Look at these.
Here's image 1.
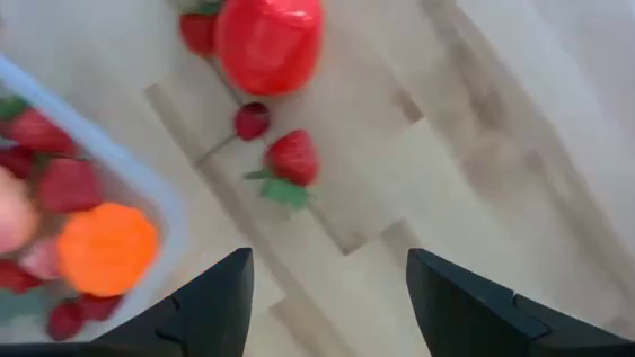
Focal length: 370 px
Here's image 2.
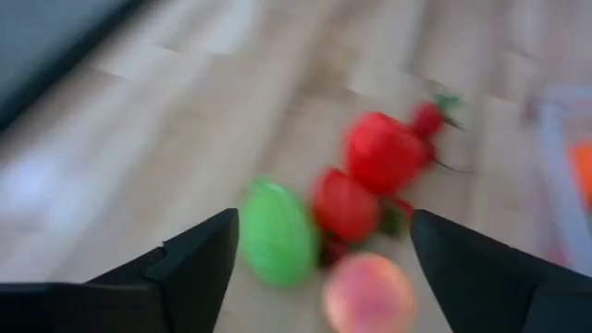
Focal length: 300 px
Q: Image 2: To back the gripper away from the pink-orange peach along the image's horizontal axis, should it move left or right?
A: left
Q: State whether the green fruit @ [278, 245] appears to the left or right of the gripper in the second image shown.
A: left
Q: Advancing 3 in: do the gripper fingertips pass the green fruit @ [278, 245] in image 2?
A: Yes
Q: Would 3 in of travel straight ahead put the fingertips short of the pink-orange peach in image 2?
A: No
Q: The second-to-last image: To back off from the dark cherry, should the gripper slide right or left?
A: right
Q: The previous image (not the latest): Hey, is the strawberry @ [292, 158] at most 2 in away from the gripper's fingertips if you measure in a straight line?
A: No
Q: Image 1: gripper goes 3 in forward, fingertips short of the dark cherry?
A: Yes
